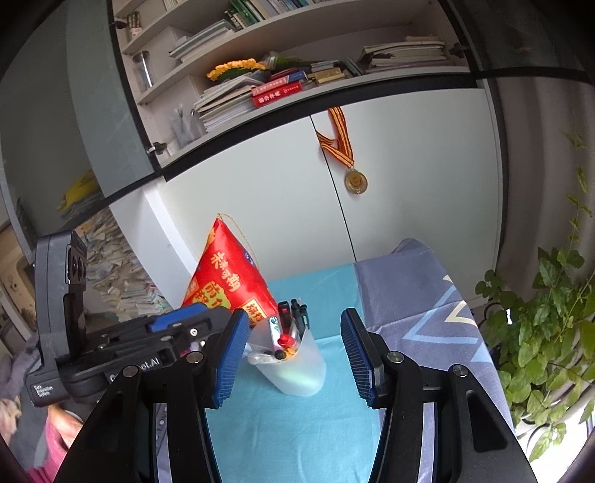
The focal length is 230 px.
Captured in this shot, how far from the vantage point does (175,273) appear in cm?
75.5

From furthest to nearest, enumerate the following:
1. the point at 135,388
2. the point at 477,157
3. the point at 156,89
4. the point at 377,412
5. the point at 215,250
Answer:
the point at 156,89 → the point at 477,157 → the point at 215,250 → the point at 377,412 → the point at 135,388

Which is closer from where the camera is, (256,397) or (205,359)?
(205,359)

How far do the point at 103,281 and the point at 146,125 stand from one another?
108.5cm

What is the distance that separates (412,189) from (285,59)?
553mm

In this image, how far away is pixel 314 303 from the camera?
1.315 feet

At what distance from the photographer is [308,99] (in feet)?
1.581

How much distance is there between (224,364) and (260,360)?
0.533ft

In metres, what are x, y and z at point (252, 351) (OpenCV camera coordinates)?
(-0.047, 0.108, 0.232)

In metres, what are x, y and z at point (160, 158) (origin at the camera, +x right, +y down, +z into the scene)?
(-0.454, -0.321, 0.627)

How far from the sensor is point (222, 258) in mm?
364

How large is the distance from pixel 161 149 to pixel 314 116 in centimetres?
52.3

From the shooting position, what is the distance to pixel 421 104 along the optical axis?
420 millimetres

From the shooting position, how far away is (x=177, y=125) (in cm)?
56.7

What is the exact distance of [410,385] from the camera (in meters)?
0.058

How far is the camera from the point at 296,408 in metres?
0.241

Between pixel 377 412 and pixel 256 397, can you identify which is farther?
pixel 256 397

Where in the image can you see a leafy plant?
[550,334]
